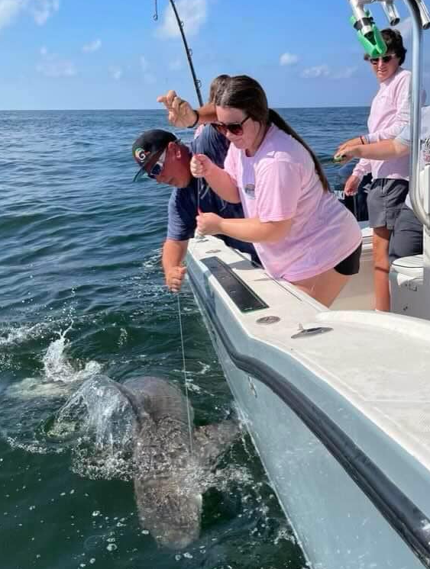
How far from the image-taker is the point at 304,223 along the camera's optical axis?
2.61 metres

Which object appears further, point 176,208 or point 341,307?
point 341,307

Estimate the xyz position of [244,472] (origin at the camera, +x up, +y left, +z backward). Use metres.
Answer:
(-1.04, -0.16, -3.05)

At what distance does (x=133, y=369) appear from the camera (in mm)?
4400

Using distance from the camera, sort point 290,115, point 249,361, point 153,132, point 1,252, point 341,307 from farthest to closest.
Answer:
point 290,115, point 1,252, point 341,307, point 153,132, point 249,361

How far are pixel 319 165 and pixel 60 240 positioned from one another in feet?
21.6

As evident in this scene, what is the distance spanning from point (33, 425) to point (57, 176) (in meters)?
12.2

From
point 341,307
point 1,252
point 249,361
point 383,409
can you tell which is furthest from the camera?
point 1,252

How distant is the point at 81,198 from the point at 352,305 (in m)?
8.72

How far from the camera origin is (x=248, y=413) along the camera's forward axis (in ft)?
9.74

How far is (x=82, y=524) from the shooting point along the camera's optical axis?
2.83m

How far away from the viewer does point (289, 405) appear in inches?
74.5

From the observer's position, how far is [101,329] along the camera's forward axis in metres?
5.11

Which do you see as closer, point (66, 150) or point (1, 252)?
point (1, 252)

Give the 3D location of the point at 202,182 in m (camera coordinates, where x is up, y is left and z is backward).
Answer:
(0.57, 0.07, -3.06)

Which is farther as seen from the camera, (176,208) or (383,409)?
(176,208)

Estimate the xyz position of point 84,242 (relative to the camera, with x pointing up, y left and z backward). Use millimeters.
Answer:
(635, 1983, -8381)

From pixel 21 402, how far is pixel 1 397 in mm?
191

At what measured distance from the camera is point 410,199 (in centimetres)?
286

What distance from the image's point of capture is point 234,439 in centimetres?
331

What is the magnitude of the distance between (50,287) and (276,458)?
4501mm

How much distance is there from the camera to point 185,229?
126 inches

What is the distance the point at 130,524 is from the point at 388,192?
2.45m
